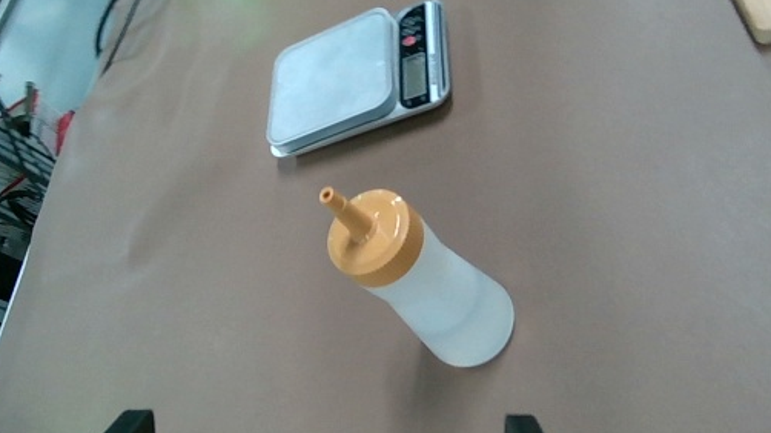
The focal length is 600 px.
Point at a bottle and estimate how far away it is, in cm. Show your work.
Position in the image: (423, 278)
Edges: (385, 301), (439, 240)
Span in the image = √((439 − 385)² + (301 − 240)²) = 81 px
True span ≈ 4.8 cm
Depth = focal length × true span / span in the image = 600 × 4.8 / 81 = 35.6 cm
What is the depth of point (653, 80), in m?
0.469
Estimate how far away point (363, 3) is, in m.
0.710
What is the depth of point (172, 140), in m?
0.770
